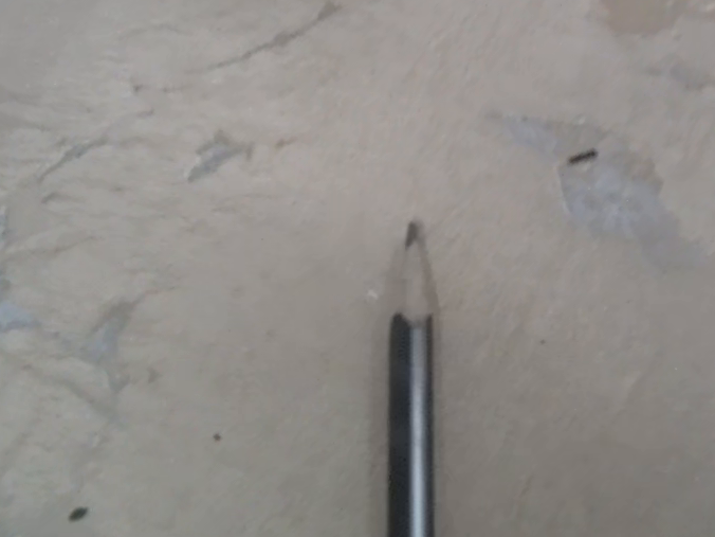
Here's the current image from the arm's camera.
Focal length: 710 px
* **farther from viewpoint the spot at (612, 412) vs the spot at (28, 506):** The spot at (28, 506).
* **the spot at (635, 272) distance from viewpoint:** 11.1 cm.
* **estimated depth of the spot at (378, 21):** 14.4 cm.
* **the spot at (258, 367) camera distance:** 12.5 cm.
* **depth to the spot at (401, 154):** 13.2 cm.
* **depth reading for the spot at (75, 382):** 13.5 cm.
